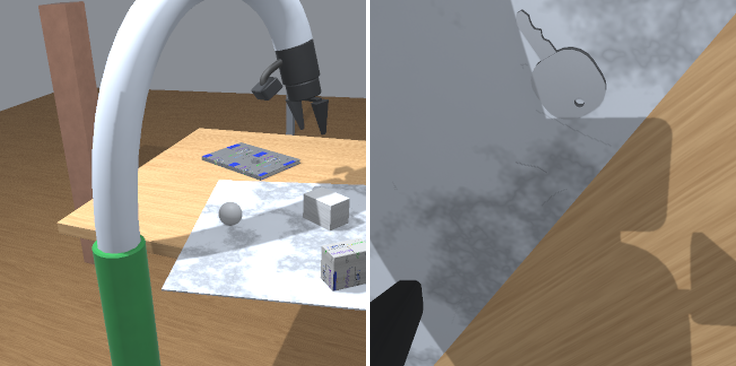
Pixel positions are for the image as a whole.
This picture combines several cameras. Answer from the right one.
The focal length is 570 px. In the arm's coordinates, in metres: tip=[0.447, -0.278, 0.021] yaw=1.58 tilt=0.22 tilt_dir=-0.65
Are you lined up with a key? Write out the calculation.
Key: pixel (562, 75)
Where the gripper would land: (635, 79)
Gap right in the image ≈ -0.028 m
Gap up in the image ≈ 0.001 m
Image right, in the arm's axes = (cos(yaw), sin(yaw)) = (cos(1.58), sin(1.58)) = (-0.009, 1.000)
Image up, in the arm's axes = (-sin(yaw), cos(yaw)) = (-1.000, -0.009)
Move = gap right * image right + gap up * image up = -0.028 * (-0.009, 1.000) + 0.001 * (-1.000, -0.009) = (-0.001, -0.028) m
Goal = tip + move = (0.447, -0.278) + (-0.001, -0.028) = (0.446, -0.306) m
Distance to move = sqrt((-0.001)^2 + (-0.028)^2) = 0.028 m
Lined up (within 0.02 m)? 0.028 >= 0.02, so no
